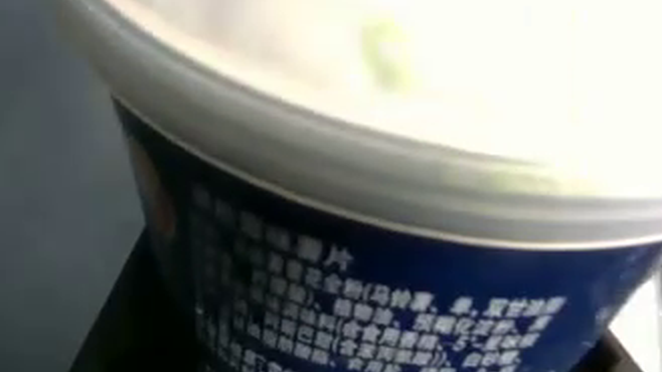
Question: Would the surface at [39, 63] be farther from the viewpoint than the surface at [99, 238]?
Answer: Yes

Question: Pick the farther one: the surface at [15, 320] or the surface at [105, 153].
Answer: The surface at [105, 153]

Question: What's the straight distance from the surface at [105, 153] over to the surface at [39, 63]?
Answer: Roughly 0.075 m

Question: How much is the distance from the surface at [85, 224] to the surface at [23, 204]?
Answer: Roughly 0.029 m

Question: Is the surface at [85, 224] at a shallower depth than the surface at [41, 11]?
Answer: Yes

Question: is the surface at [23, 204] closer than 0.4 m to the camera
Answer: Yes

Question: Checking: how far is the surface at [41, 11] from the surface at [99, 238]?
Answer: Roughly 0.163 m

